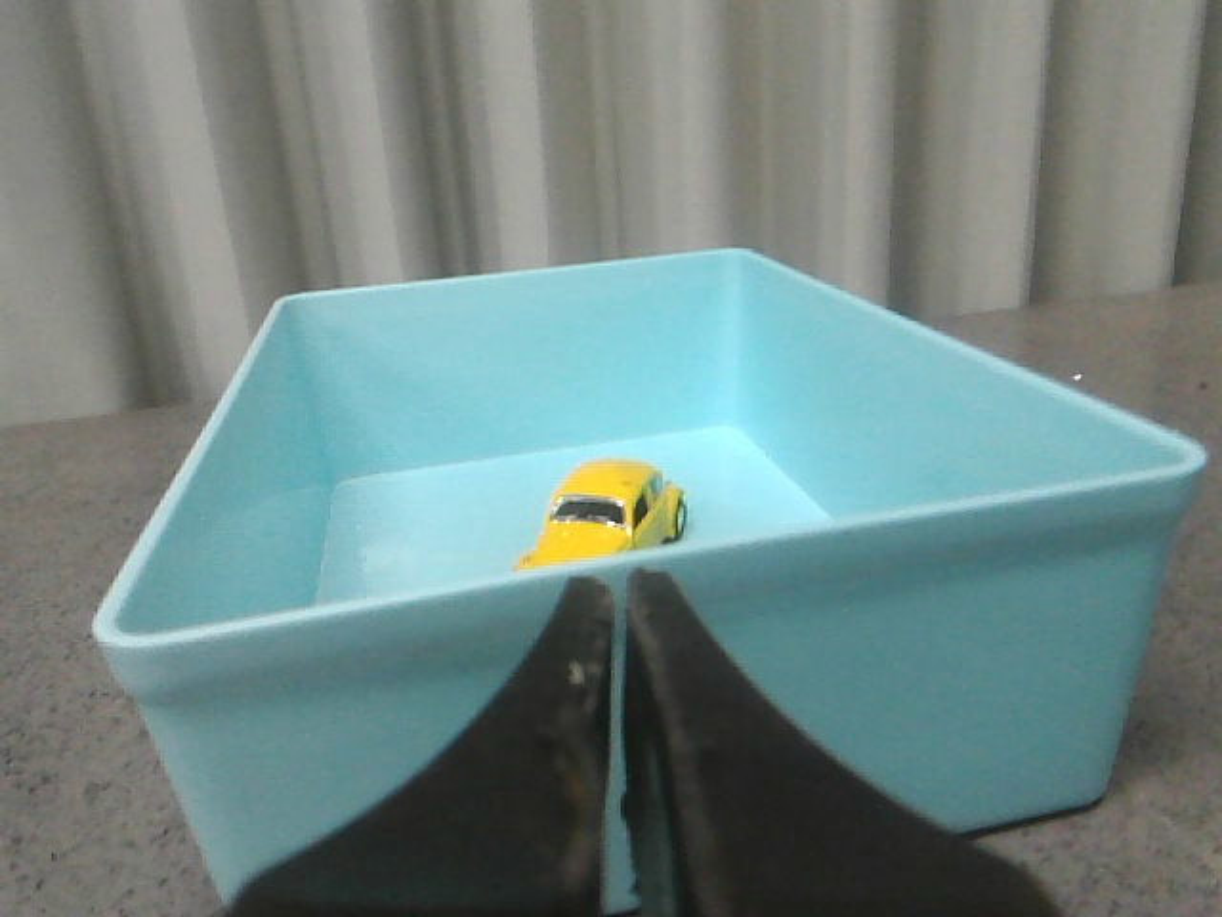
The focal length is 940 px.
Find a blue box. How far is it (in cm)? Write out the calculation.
Position in the image: (923, 549)
Edge pixels: (102, 608), (1184, 508)
Apparent size = √((1184 - 102)² + (608 - 508)²) = 1087 px
Physical size ≈ 22.9 cm
Distance = focal length × physical size / apparent size = 940 × 22.9 / 1087 = 19.8 cm
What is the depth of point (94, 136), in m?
0.602
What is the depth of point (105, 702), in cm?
32.5
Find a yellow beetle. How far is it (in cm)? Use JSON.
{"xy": [613, 507], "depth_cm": 35.8}
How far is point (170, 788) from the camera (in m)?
0.283
